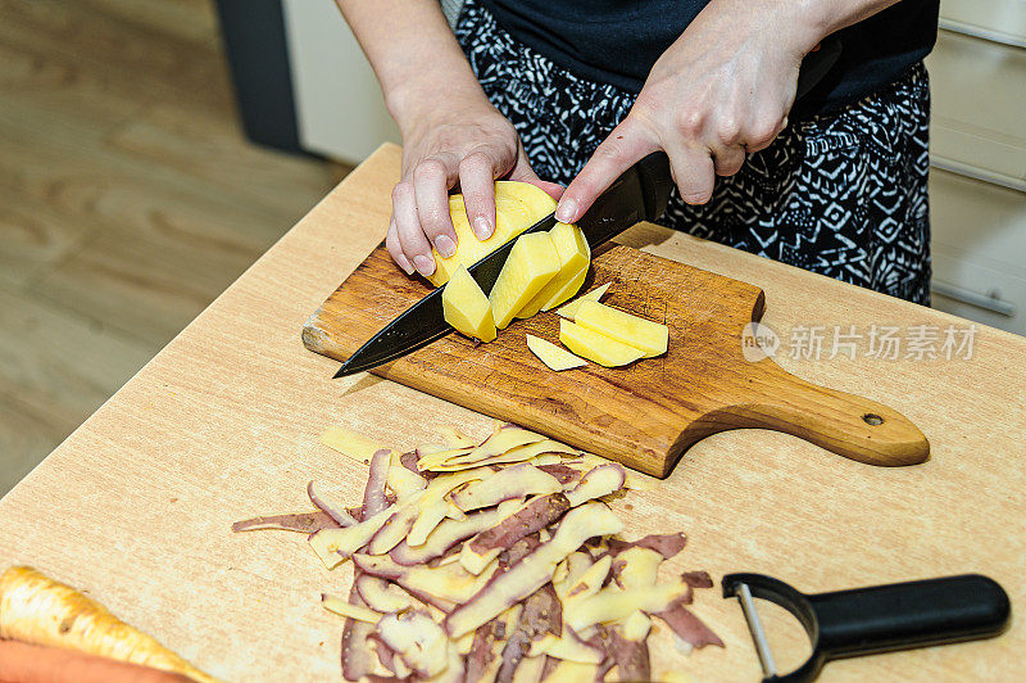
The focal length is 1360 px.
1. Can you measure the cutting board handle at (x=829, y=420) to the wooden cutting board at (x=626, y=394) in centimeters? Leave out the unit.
9.1
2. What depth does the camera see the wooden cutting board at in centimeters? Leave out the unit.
62.5
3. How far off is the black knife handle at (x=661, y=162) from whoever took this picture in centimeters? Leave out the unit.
67.7
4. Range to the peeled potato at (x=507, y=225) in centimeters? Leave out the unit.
66.3
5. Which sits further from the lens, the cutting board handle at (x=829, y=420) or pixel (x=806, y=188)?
pixel (x=806, y=188)
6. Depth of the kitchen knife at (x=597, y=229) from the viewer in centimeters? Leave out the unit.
68.1
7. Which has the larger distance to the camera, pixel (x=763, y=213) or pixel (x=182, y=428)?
pixel (x=763, y=213)
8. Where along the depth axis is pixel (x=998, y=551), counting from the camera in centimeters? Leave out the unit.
58.0
